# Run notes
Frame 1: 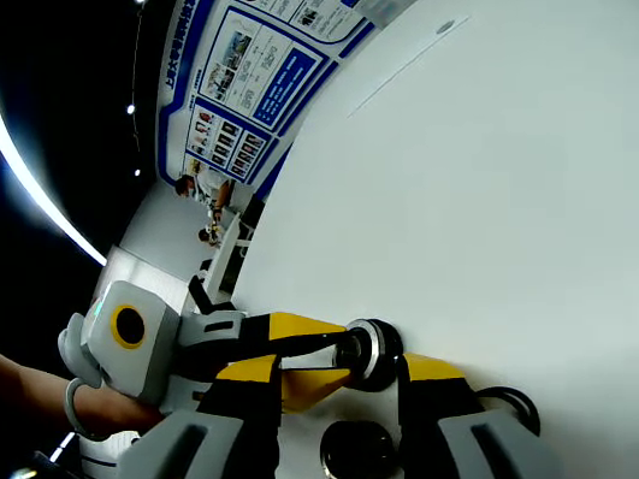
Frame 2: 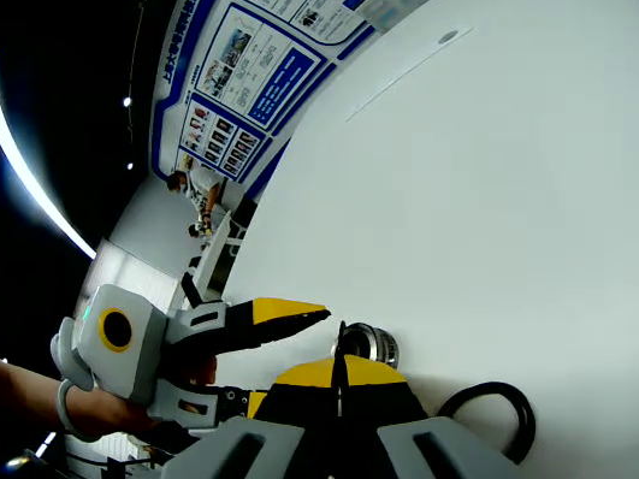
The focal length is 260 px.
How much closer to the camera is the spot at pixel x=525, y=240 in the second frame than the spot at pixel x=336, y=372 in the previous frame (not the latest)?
26 mm.
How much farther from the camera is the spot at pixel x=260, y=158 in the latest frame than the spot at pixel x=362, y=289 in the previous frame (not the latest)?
2859 mm.
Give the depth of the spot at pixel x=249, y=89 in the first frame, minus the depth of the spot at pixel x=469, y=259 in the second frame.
2058 mm.
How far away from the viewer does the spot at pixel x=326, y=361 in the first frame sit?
Approx. 182 mm.
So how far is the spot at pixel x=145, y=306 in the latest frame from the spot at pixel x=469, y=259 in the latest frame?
Approx. 207 mm.
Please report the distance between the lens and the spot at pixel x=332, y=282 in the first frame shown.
Approx. 230 mm.
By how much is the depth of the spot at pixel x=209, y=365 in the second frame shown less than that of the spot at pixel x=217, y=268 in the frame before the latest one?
1796 mm.
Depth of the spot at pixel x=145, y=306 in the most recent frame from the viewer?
Approx. 141 mm.
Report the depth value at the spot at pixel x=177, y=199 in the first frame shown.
Approx. 4068 mm.
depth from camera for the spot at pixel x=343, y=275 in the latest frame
Approx. 222 mm.
